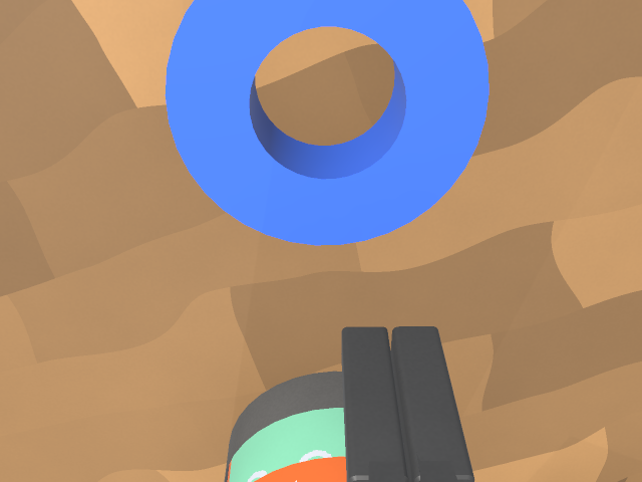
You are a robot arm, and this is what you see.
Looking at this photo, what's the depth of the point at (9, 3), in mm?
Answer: 137 mm.
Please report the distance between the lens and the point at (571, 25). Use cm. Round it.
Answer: 14 cm.
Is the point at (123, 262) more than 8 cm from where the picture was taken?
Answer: Yep.
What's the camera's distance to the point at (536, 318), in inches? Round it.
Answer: 7 in.
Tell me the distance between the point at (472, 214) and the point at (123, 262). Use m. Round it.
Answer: 0.09 m.
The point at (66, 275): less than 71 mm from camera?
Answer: Nope.
